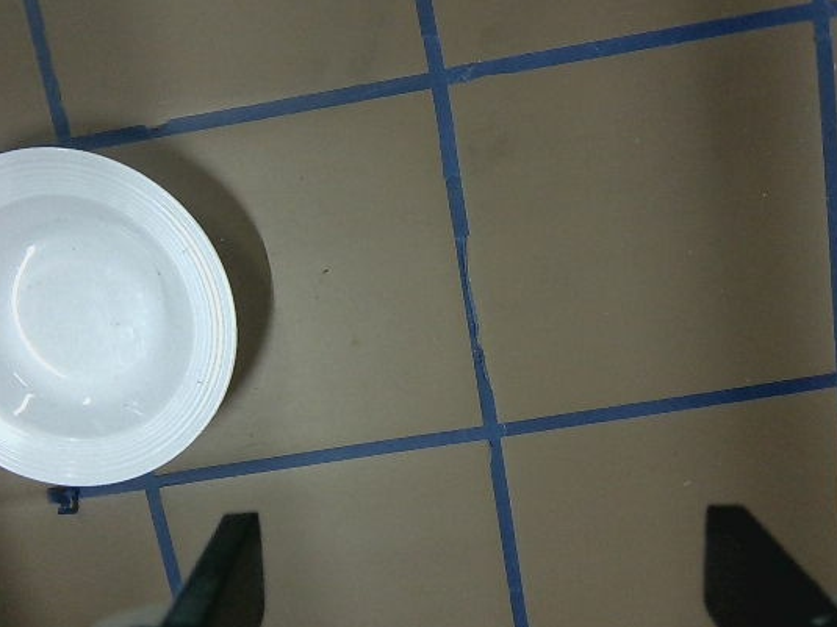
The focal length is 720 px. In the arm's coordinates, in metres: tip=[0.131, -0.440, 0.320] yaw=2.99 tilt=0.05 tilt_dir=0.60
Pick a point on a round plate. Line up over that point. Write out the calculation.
Round plate: at (79, 318)
Where the gripper would land: (460, 288)
Error right in the image ≈ -0.255 m
Error up in the image ≈ -0.017 m
Image right, in the arm's axes = (cos(yaw), sin(yaw)) = (cos(2.99), sin(2.99)) = (-0.989, 0.151)
Image up, in the arm's axes = (-sin(yaw), cos(yaw)) = (-0.151, -0.989)
Move = error right · image right + error up · image up = -0.255 · (-0.989, 0.151) + (-0.017) · (-0.151, -0.989) = (0.255, -0.022) m
New position = tip + move = (0.131, -0.440) + (0.255, -0.022) = (0.386, -0.462) m
Distance to move = √(0.255² + (-0.022)²) = 0.256 m
Lined up to begin with (within 0.02 m)? 0.256 ≥ 0.02, so no
